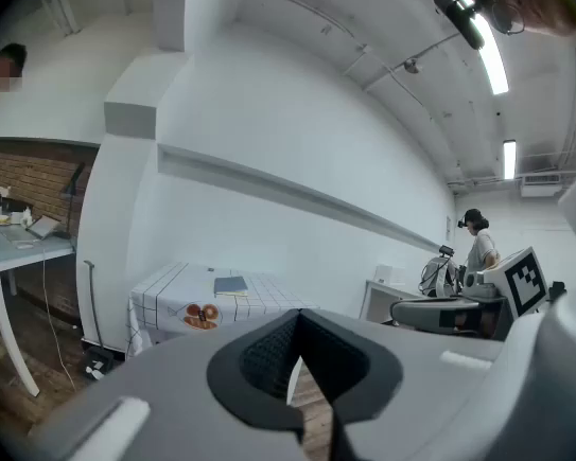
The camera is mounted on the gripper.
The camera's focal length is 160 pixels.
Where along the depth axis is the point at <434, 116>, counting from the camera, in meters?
1.385 m or so.
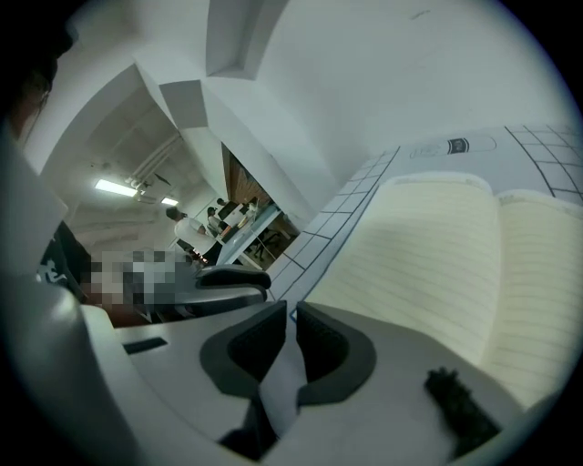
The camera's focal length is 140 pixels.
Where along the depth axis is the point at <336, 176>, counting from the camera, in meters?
0.605 m or so.
